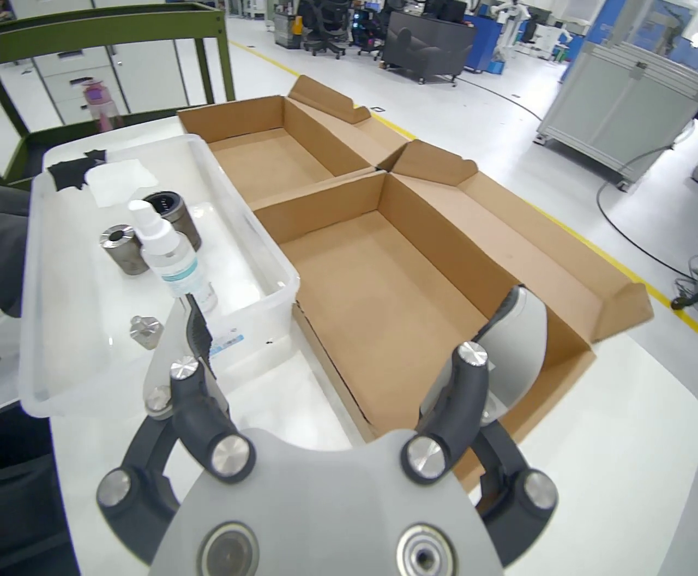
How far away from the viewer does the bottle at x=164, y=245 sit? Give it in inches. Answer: 8.6 in
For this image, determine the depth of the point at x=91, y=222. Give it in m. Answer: 0.342 m
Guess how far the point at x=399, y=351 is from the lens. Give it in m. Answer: 0.289 m
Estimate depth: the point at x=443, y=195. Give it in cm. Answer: 40.8 cm
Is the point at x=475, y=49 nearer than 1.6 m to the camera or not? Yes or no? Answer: no
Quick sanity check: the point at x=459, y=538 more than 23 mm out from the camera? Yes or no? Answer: yes
